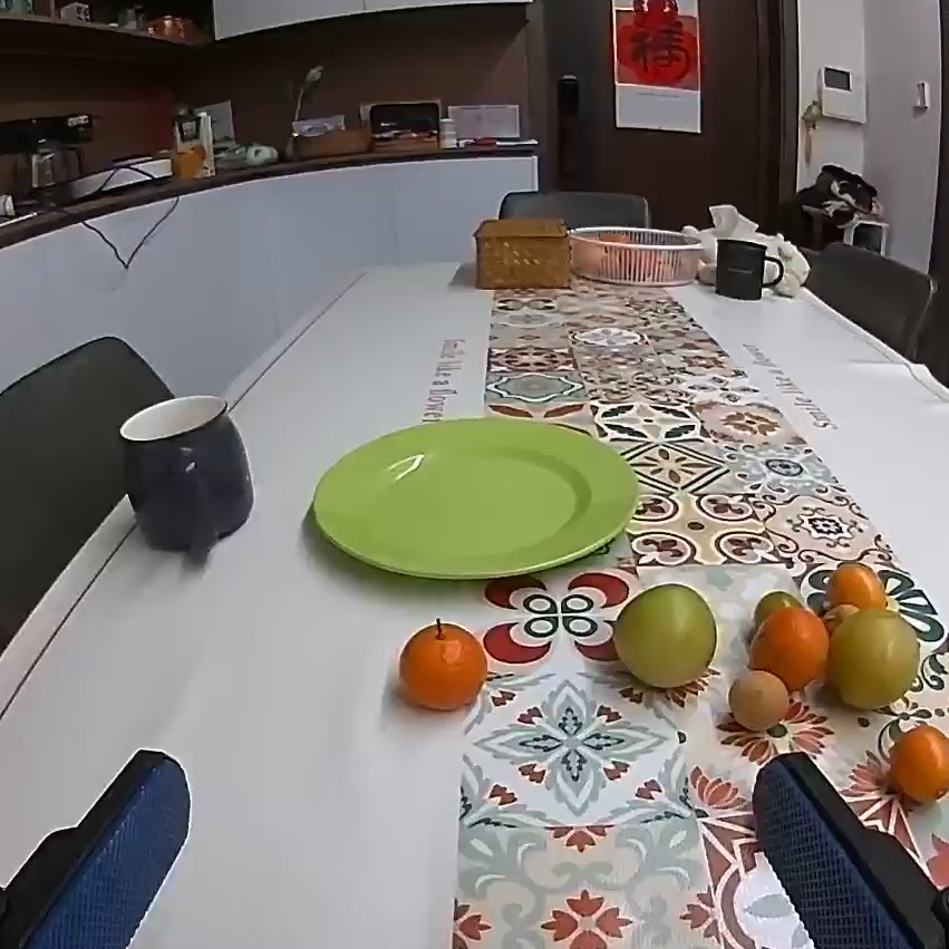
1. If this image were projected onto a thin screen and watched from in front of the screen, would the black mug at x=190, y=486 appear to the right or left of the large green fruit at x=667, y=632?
Left
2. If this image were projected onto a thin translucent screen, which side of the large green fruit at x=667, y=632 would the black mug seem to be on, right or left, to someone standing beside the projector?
Left
